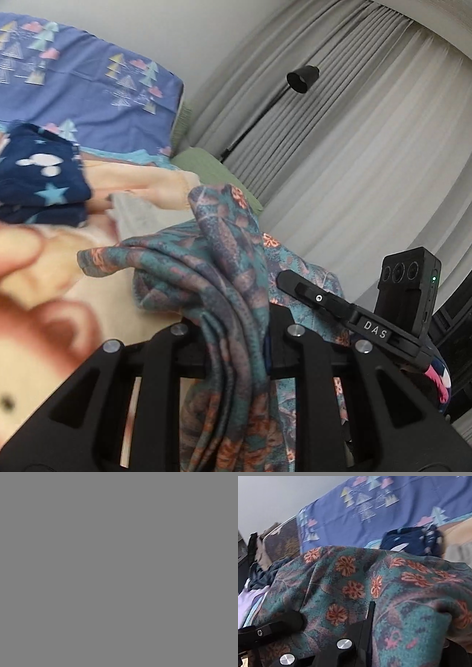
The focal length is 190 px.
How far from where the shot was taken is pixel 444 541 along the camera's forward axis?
55.1 centimetres

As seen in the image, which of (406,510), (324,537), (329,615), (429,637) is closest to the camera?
(429,637)

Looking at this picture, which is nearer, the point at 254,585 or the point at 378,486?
the point at 378,486

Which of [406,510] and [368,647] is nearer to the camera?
[368,647]

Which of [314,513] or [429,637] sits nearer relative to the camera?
[429,637]

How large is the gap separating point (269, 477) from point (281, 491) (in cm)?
19.7

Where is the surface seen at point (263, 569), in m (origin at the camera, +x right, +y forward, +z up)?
(-0.806, 1.532, 0.005)

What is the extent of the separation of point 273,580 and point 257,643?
1.204 meters

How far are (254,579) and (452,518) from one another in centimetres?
142.6

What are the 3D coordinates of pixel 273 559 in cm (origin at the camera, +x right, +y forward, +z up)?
(-70.7, 154.0, 9.0)

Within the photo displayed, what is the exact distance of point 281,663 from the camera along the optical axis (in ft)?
0.246

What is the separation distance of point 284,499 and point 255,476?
477mm

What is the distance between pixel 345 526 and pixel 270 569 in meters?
0.696

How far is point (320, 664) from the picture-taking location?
74mm

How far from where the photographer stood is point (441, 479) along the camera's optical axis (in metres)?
0.870

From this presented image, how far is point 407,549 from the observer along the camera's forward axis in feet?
1.568

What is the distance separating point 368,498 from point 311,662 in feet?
3.634

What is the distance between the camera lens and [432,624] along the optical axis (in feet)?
0.232

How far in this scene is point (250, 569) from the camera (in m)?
1.594

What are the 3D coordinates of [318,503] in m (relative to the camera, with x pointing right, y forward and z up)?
(-0.273, 1.276, 0.468)

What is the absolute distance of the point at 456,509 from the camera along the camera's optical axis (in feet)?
2.724

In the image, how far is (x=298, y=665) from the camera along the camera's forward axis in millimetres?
77

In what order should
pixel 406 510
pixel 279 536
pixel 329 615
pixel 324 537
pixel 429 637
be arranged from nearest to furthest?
pixel 429 637
pixel 329 615
pixel 406 510
pixel 324 537
pixel 279 536
